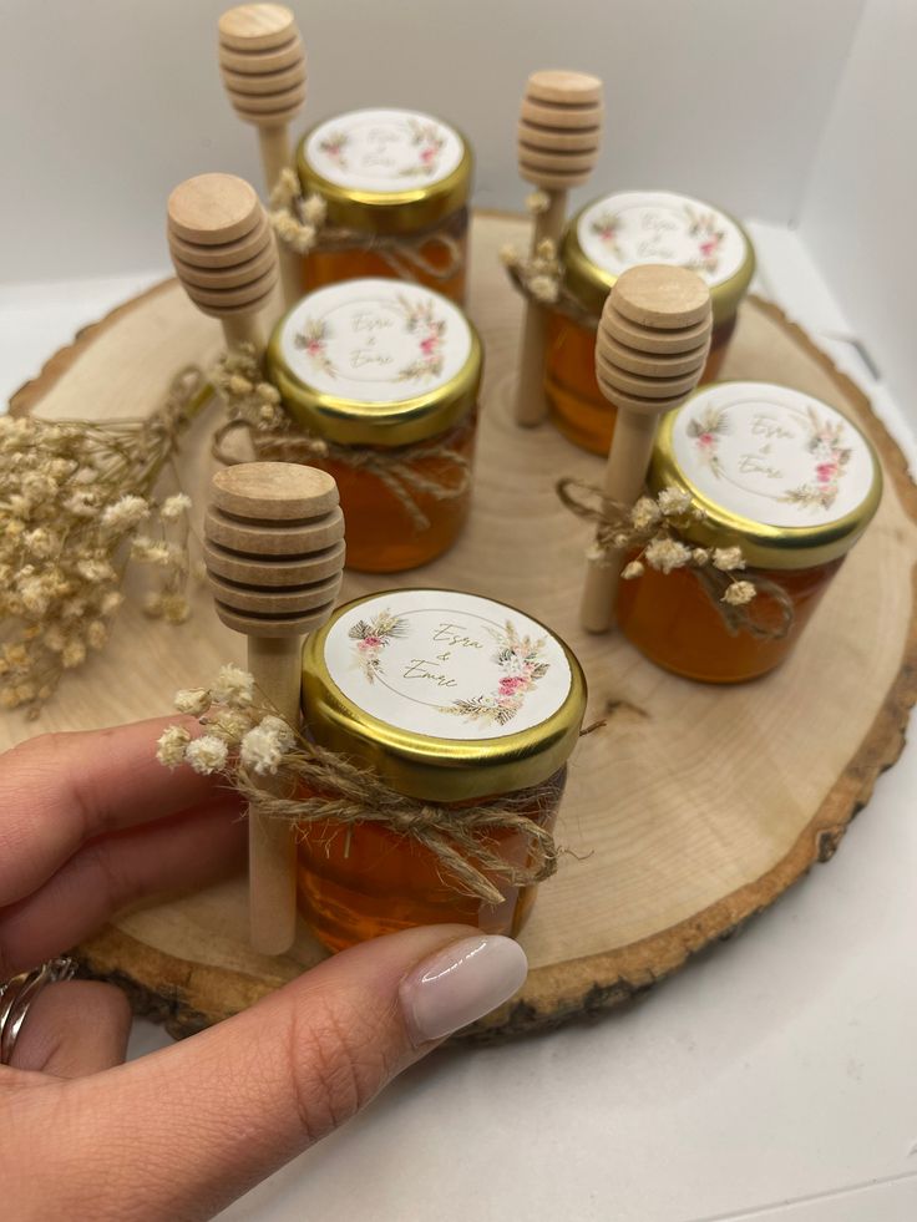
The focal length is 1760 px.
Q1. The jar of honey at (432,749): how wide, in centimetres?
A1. 4.3 centimetres

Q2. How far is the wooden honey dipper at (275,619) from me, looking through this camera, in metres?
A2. 0.258 metres

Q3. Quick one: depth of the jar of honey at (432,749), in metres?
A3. 0.271 metres

